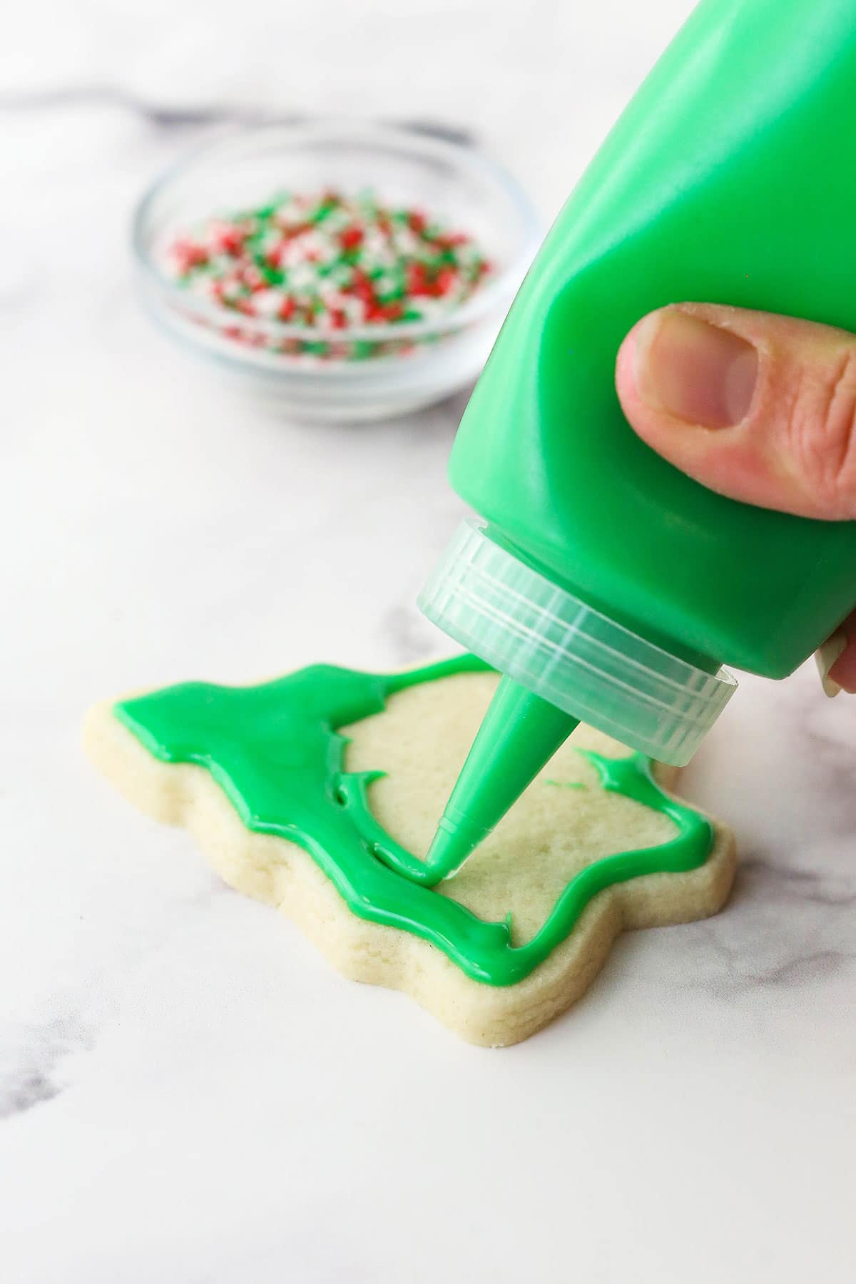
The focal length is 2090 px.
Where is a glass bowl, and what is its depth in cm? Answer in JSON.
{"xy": [345, 171], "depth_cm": 41.4}
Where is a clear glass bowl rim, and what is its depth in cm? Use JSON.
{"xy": [366, 136], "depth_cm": 41.1}
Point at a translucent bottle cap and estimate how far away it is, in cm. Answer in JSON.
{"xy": [570, 650], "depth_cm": 25.8}
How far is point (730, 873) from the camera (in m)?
0.301
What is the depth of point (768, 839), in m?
0.312
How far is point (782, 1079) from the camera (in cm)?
28.3
